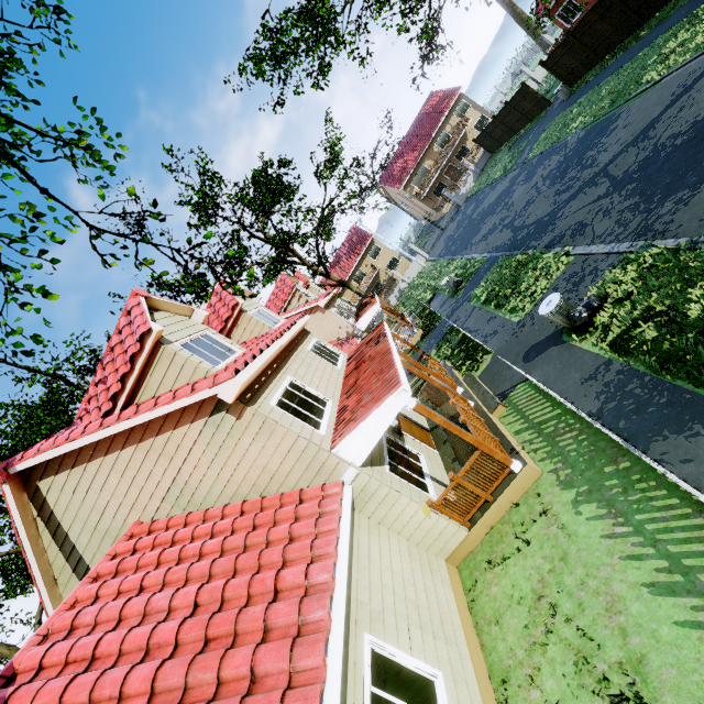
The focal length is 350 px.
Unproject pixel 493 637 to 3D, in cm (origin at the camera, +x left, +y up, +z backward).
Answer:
(-246, -497, -613)

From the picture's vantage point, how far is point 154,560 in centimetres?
641

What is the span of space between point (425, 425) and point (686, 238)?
840 cm

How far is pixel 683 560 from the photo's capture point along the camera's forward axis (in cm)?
445

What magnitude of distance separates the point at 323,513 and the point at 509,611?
11.9 ft

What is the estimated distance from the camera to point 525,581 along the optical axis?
6195mm

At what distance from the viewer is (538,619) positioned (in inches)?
218

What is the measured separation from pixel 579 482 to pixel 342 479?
14.5ft

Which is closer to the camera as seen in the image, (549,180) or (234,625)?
(234,625)

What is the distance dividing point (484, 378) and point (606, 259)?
15.6 ft

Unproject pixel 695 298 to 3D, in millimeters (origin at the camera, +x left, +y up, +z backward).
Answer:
(-6073, 943, -6219)

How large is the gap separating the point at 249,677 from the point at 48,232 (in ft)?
32.4

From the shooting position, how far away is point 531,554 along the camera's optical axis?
6.38m

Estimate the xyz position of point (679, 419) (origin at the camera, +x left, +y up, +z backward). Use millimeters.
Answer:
(-5081, -1050, -5465)

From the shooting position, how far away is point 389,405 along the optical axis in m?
7.02

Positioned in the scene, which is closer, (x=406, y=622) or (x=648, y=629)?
(x=648, y=629)

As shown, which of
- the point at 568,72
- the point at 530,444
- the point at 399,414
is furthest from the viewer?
the point at 568,72

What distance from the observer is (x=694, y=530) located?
4531 mm

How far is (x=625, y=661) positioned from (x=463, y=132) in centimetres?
4916

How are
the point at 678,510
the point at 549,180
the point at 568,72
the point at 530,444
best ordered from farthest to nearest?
1. the point at 568,72
2. the point at 549,180
3. the point at 530,444
4. the point at 678,510

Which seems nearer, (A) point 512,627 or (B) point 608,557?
(B) point 608,557

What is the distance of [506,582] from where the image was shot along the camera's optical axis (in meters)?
6.52

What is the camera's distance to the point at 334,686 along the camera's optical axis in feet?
12.8
